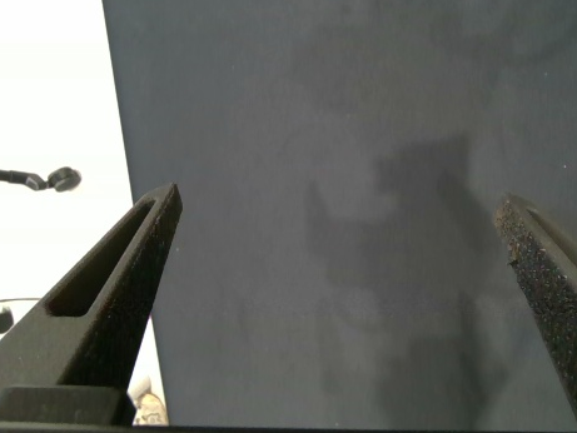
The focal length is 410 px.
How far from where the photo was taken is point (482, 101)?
0.255 meters

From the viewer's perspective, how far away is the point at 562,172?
0.811ft

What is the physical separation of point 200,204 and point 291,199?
76mm

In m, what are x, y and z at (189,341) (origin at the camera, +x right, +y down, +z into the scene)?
(-0.085, 0.109, 0.357)

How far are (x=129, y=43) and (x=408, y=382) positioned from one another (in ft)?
1.120

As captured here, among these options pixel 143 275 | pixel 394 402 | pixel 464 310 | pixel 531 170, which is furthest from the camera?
pixel 394 402

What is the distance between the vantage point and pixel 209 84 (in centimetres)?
30.9

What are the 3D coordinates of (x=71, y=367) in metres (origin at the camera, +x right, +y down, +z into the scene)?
(-0.037, 0.026, 0.071)

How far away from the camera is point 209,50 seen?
11.99 inches

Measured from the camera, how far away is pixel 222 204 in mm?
324

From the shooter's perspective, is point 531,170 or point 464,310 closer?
point 531,170

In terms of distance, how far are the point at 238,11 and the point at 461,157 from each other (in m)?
0.188

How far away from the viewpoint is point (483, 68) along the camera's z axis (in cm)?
25.1

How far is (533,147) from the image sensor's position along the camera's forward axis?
0.820ft

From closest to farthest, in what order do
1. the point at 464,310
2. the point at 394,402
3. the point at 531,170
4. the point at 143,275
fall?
the point at 143,275 → the point at 531,170 → the point at 464,310 → the point at 394,402

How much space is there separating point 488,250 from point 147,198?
235 millimetres

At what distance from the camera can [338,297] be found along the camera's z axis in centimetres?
30.9

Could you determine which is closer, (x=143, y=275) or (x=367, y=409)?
(x=143, y=275)

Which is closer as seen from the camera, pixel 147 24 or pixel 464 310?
pixel 464 310

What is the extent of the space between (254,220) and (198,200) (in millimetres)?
50

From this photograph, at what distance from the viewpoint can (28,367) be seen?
7.1cm

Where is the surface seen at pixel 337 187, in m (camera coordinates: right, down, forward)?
(0.036, -0.021, 0.294)

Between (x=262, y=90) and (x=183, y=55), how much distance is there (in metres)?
0.070
